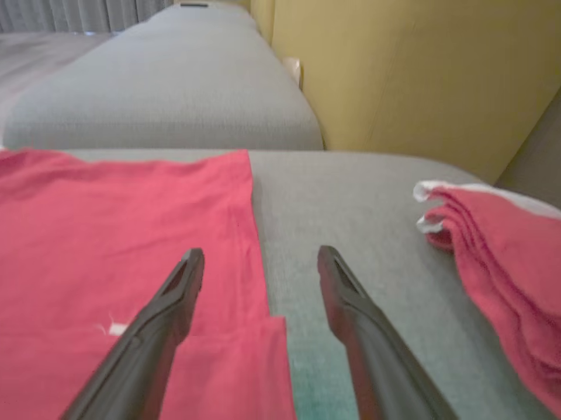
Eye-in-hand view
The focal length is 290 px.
The garment @ x=57, y=233 has a depth from the camera of 7 inches.
A string stretched from the spot at pixel x=142, y=356 to the yellow backrest @ x=425, y=76 would measure 18 inches.
The yellow backrest @ x=425, y=76 sits deeper in the scene than the spot at pixel x=478, y=280, by 10 inches.
Between the spot at pixel x=184, y=143 and the spot at pixel x=0, y=228, the one more in the foreground is the spot at pixel x=0, y=228.
